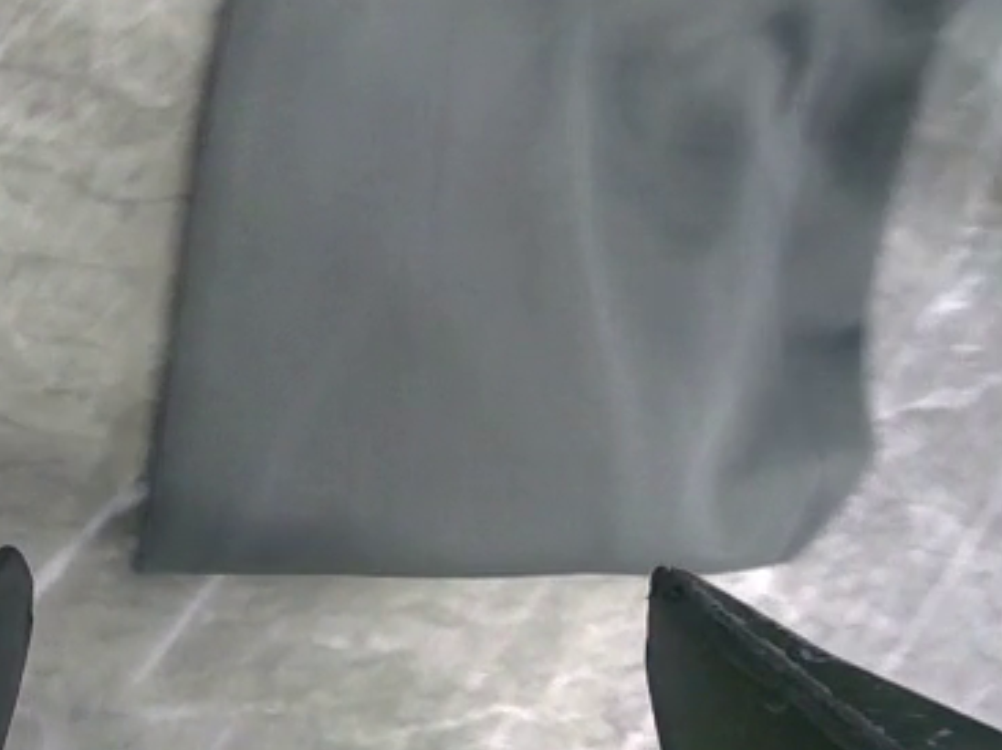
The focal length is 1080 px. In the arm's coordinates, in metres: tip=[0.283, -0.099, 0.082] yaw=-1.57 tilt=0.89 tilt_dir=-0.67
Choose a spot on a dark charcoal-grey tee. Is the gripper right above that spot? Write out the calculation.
Dark charcoal-grey tee: pixel (565, 80)
Where the gripper would land: (121, 484)
Offset right in the picture ~ 0.110 m
Offset up in the picture ~ 0.081 m
Picture right, in the arm's axes = (cos(yaw), sin(yaw)) = (cos(-1.57), sin(-1.57)) = (0.001, -1.000)
Picture up, in the arm's axes = (-sin(yaw), cos(yaw)) = (1.000, 0.001)
Move = offset right * picture right + offset up * picture up = 0.110 * (0.001, -1.000) + 0.081 * (1.000, 0.001) = (0.081, -0.110) m
New position = tip + move = (0.283, -0.099) + (0.081, -0.110) = (0.364, -0.209) m
Length of the move = sqrt(0.081**2 + (-0.110)**2) = 0.137 m
Lined up (within 0.02 m)? 0.137 >= 0.02, so no
